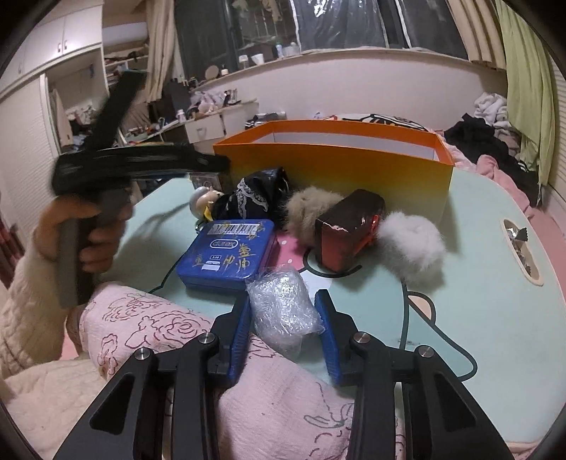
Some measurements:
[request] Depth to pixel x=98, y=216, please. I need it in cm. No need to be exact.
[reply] 13 centimeters
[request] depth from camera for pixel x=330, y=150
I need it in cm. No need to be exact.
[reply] 16 centimeters
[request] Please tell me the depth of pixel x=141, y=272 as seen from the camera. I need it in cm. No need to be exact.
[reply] 18 centimeters
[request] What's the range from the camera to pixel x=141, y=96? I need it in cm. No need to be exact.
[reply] 155 centimeters
